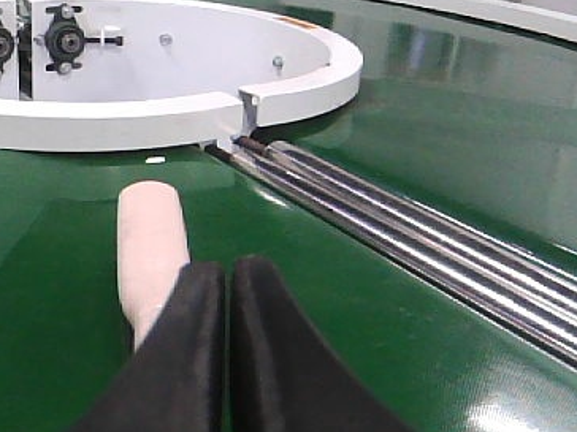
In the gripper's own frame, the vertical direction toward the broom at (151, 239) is down.
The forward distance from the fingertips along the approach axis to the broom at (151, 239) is 11 inches.
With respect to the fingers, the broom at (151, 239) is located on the left.
